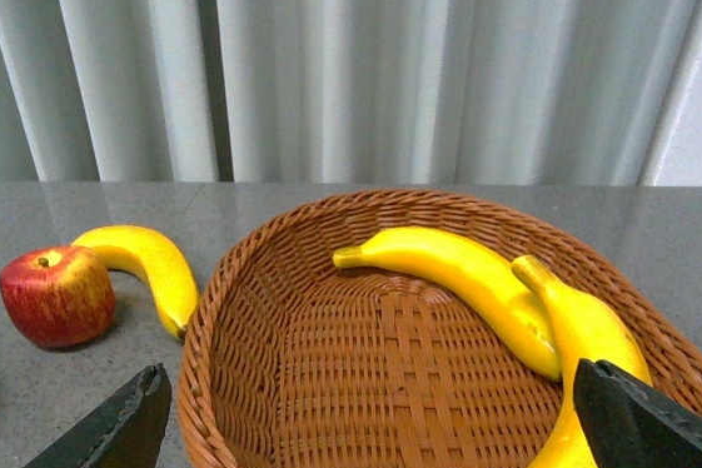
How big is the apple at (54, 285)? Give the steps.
Physical size ≈ 7.1 cm
Edge pixels: (42, 248), (74, 344)
Size in the image = √((74 - 42)² + (344 - 248)²) = 101 px
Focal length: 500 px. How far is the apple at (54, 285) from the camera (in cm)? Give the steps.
Distance from the camera = focal length · physical size / size in the image = 500 · 7.1 / 101 = 35.1 cm
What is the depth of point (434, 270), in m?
0.373
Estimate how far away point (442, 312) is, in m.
0.363
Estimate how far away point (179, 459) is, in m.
0.268
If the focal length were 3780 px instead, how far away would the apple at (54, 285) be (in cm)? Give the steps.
Distance from the camera = focal length · physical size / size in the image = 3780 · 7.1 / 101 = 265.7 cm
